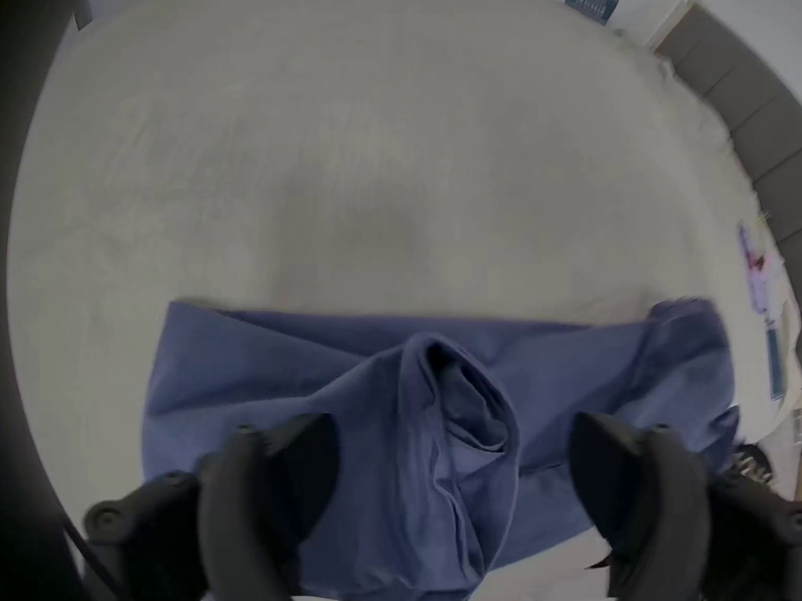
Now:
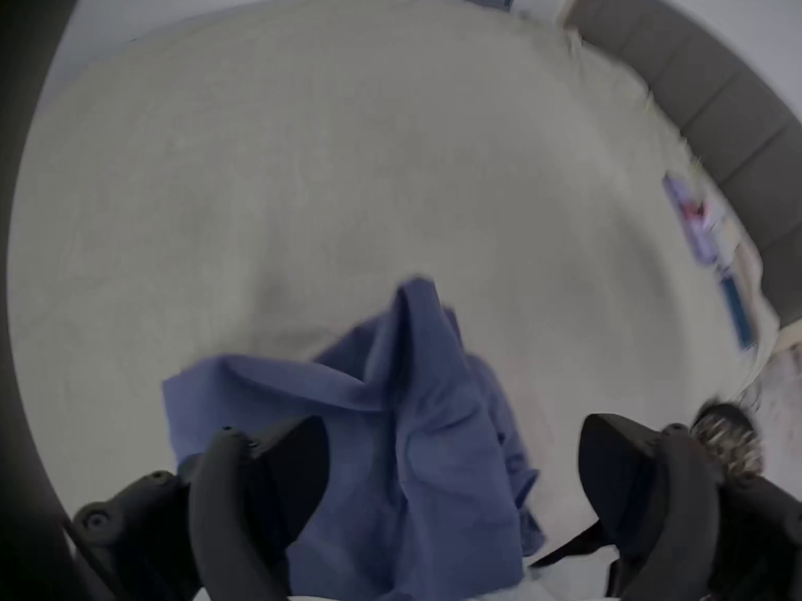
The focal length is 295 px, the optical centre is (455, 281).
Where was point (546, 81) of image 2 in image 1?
[649, 106]
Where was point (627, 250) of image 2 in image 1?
[706, 284]
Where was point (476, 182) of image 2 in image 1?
[603, 189]
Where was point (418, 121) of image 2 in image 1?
[553, 116]
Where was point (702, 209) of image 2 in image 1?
[761, 261]
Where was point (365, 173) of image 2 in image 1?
[511, 152]
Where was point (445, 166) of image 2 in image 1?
[579, 166]
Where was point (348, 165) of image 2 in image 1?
[494, 139]
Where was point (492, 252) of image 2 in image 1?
[615, 259]
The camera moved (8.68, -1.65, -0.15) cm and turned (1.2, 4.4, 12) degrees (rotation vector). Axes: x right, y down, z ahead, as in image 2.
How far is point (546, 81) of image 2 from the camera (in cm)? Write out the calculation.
Match in image 1: (649, 106)
Lens distortion: too large to triangulate
Estimated depth ≈ 43.7 cm
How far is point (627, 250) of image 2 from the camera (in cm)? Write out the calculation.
Match in image 1: (706, 284)
Lens distortion: too large to triangulate
Estimated depth ≈ 31.9 cm
